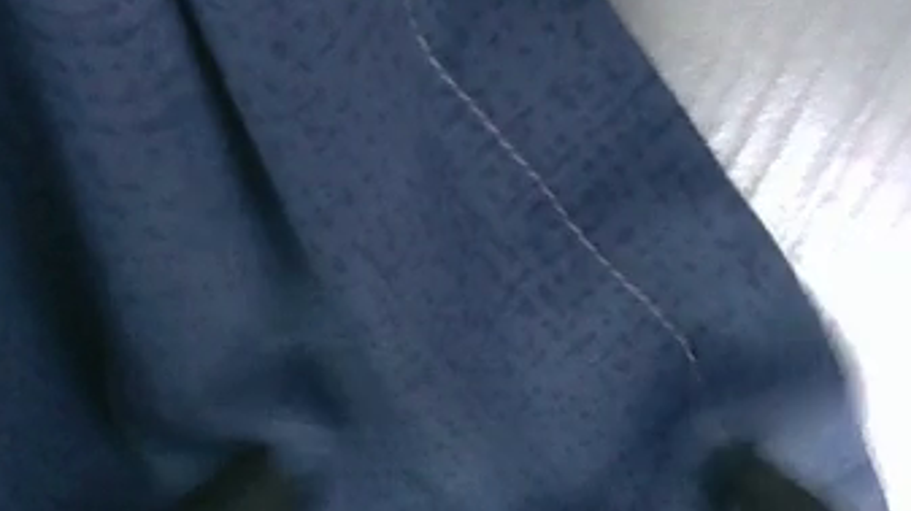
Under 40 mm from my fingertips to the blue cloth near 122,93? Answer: No.
